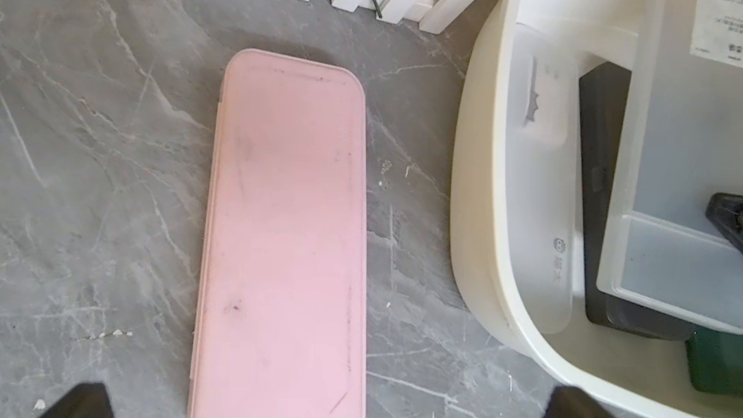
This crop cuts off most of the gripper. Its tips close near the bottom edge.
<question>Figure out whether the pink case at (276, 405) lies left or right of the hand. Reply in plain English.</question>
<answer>Left, no doubt.</answer>
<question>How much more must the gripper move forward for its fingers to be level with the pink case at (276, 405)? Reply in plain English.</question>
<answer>About 3.4in along the axis.</answer>
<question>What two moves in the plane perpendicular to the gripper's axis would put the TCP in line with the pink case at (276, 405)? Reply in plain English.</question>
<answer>It's 0.8in to the left and 4.7in down in the gripper's frame.</answer>
